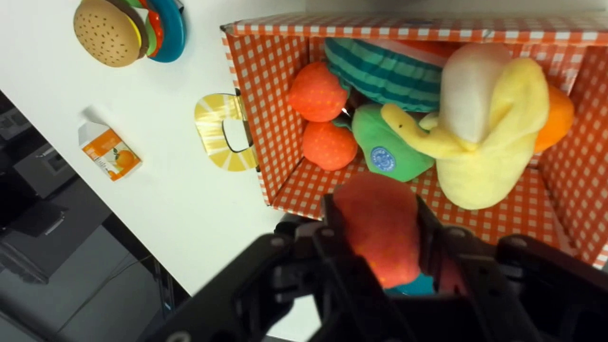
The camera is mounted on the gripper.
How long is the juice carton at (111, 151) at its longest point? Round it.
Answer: about 10 cm
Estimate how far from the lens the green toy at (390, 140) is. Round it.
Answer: about 28 cm
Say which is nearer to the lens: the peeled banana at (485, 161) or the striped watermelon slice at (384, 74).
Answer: the peeled banana
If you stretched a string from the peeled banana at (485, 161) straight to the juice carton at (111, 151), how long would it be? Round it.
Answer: about 53 cm
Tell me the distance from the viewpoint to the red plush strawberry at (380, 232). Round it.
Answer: about 15 cm
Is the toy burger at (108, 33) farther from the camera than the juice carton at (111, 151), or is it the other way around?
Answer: the juice carton
